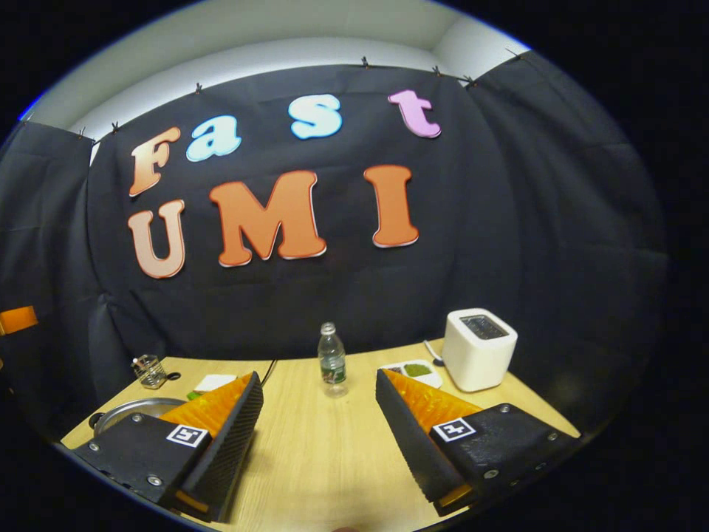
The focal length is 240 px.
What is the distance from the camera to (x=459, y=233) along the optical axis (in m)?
0.795

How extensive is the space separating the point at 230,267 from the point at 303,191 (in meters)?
0.369

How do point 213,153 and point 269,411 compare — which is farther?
point 213,153

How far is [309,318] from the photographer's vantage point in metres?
0.764

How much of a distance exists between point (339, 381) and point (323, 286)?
356 mm

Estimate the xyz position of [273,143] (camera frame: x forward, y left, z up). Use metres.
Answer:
(0.664, 0.251, 0.472)

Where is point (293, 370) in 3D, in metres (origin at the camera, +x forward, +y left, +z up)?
(0.630, 0.172, -0.357)

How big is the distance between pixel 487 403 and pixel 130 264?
1299 millimetres

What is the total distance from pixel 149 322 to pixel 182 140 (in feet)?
2.883

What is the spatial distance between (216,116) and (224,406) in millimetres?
1009

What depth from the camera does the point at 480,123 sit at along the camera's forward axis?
0.695 metres

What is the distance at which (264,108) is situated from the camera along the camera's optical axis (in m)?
0.637

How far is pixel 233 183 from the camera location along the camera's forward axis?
65.7cm

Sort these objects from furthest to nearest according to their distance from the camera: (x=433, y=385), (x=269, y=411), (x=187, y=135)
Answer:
(x=187, y=135) > (x=433, y=385) > (x=269, y=411)

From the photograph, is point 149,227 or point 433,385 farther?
point 149,227

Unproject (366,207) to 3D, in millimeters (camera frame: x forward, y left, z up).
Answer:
(742, -43, 210)

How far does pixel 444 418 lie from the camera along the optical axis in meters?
0.082

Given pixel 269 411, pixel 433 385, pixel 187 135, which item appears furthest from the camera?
pixel 187 135

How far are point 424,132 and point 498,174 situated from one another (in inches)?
13.39

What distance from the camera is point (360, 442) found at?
1.104ft

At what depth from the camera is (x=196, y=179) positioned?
2.101ft

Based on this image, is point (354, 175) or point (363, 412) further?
point (354, 175)

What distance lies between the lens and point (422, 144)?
2.415 ft
